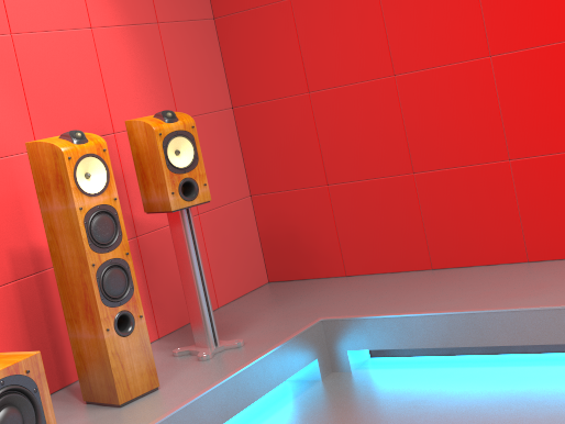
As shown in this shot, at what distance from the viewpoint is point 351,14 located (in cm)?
489

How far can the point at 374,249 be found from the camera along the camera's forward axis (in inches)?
201

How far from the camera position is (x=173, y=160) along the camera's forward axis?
13.3 ft

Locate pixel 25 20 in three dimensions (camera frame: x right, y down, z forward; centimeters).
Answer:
(-110, -82, 414)

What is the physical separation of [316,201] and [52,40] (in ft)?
5.54

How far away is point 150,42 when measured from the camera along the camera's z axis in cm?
483

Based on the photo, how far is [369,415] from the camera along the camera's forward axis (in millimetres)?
3786

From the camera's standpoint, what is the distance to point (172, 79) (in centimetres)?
495

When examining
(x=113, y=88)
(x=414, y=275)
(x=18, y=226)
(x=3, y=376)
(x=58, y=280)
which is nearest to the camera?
(x=3, y=376)

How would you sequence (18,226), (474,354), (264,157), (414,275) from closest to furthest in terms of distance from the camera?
(18,226), (474,354), (414,275), (264,157)

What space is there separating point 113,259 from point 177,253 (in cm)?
56

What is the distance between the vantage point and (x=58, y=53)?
4.29 meters

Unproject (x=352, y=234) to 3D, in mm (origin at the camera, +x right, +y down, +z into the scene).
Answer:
(368, 118, 5158)

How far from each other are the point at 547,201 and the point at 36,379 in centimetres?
253

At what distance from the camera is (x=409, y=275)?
4.95m

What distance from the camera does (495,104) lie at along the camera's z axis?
4.61m

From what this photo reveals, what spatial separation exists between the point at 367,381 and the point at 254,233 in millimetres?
1464

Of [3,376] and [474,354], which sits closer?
[3,376]

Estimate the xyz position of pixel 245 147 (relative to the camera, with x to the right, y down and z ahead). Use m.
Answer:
(-0.20, -0.36, 5.39)

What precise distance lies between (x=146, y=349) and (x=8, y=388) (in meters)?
0.77

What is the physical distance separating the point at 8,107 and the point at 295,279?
6.58ft

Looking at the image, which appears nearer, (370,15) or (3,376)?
(3,376)

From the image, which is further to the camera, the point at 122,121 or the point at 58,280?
the point at 122,121
